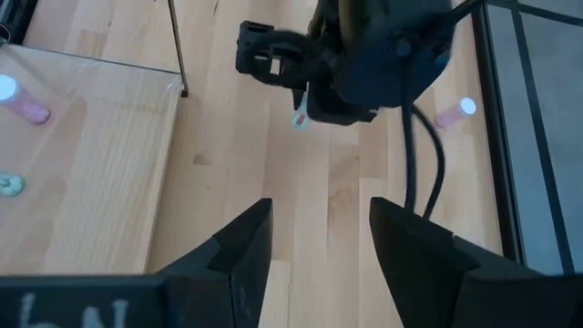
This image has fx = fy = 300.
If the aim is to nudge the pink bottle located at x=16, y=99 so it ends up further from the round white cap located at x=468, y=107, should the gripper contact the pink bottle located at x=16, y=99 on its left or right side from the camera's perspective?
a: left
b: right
b
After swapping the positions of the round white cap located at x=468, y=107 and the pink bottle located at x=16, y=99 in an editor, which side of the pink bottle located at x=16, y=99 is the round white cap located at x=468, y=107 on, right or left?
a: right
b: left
b
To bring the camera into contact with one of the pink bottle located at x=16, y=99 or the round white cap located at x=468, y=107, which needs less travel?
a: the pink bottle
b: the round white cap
a
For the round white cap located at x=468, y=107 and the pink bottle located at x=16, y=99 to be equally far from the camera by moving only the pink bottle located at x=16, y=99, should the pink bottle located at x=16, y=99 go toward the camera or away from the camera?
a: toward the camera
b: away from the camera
b
